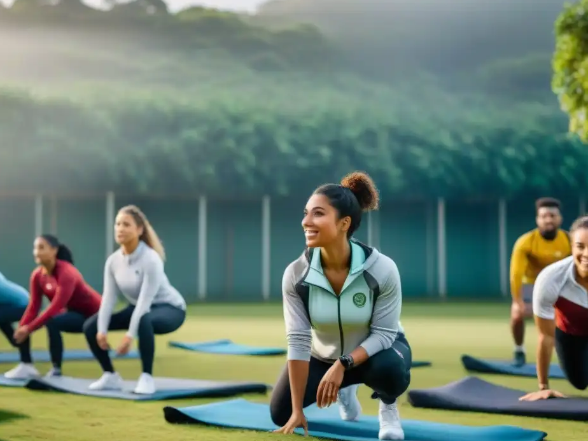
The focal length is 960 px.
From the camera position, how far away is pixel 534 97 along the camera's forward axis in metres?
34.4

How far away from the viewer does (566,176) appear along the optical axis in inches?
831

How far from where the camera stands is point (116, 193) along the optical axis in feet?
64.0

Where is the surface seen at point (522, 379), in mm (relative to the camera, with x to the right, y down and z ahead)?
(1639, 1143, 6925)

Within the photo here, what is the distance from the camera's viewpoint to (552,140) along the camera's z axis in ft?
70.1

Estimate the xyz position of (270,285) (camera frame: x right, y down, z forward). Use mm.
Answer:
(-494, 1379, 20422)

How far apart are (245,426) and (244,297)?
15709 mm

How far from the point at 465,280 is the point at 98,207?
8.13 meters

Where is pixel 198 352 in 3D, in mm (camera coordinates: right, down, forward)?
(-901, 1246, 9035)

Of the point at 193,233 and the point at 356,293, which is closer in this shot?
the point at 356,293

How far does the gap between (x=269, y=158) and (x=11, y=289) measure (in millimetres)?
12680

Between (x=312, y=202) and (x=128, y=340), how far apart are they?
2277mm

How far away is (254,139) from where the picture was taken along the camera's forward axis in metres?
20.3

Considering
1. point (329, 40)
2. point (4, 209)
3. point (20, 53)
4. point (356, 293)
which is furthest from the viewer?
point (329, 40)

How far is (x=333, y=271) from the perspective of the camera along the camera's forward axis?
4.15 m

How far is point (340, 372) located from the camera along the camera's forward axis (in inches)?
155

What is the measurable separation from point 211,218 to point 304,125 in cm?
283

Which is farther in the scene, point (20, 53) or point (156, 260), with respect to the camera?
point (20, 53)

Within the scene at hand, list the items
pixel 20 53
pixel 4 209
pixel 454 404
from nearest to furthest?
pixel 454 404 → pixel 4 209 → pixel 20 53

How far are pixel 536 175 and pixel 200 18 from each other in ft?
112

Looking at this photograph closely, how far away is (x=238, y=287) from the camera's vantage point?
20.3 metres

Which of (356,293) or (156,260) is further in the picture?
(156,260)

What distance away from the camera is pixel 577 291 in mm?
5207
